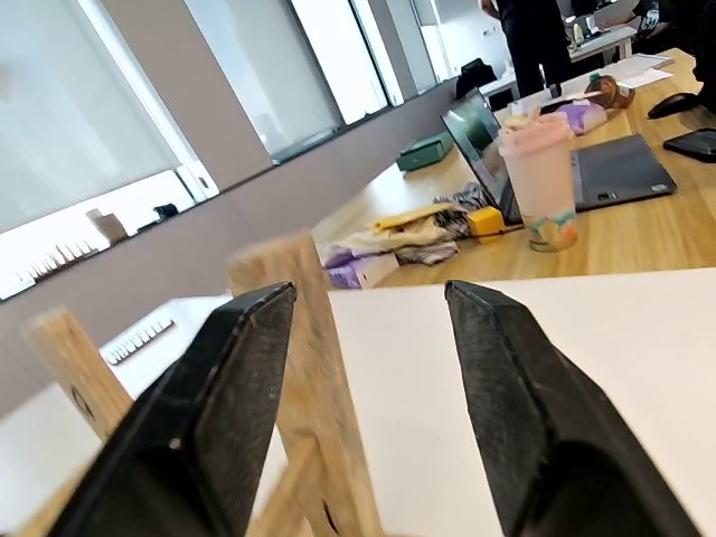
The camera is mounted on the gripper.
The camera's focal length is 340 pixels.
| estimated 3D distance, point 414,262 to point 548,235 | 223 millimeters. |
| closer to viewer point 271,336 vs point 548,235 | Point 271,336. |
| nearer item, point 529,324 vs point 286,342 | Point 529,324. |
